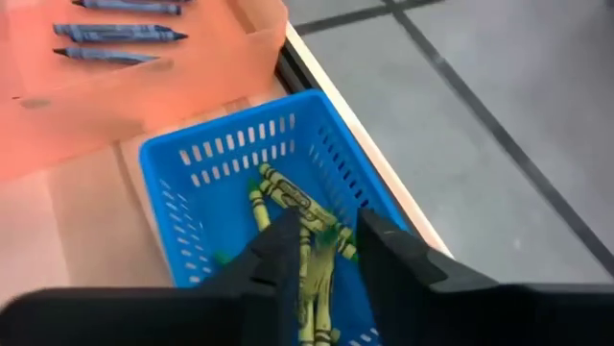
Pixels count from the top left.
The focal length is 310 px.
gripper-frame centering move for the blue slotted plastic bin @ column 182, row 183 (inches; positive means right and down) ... -3.5, 0.8
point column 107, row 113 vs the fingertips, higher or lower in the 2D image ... higher
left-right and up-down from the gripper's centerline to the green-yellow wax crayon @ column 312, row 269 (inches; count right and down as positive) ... -0.3, 2.6
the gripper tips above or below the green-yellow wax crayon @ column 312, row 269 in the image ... above
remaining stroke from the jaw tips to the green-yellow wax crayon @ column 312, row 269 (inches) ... 2.4
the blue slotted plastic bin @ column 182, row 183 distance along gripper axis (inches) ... 3.4
